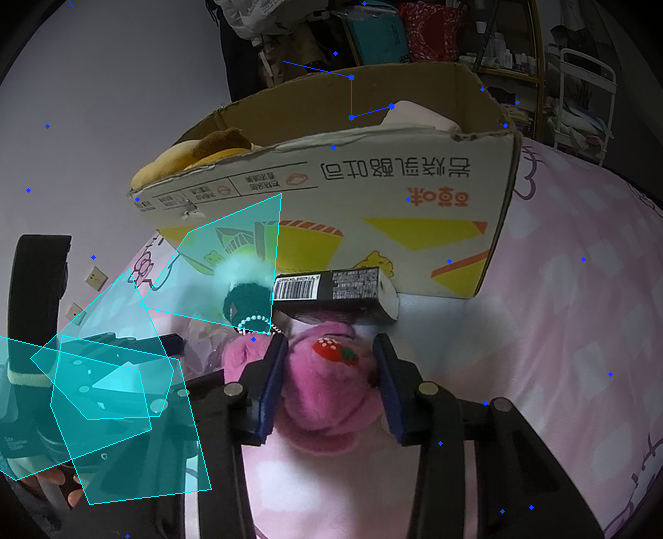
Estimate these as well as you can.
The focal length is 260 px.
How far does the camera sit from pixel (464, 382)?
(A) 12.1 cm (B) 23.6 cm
A
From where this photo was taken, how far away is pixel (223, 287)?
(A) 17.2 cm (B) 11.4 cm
A
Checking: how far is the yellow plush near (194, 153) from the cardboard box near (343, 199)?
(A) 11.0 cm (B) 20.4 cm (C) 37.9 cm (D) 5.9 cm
A
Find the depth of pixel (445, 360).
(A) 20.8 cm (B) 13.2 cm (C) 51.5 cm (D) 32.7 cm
B
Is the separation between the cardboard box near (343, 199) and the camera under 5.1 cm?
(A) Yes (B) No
B
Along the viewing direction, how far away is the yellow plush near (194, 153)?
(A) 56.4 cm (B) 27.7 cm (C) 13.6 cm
C
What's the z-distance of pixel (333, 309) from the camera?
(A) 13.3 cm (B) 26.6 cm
A
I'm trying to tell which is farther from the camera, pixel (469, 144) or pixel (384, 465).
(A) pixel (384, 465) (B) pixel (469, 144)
A
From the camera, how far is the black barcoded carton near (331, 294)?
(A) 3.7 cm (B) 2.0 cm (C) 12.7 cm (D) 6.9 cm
C
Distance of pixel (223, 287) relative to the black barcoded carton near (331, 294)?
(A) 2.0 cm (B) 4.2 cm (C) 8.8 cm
C
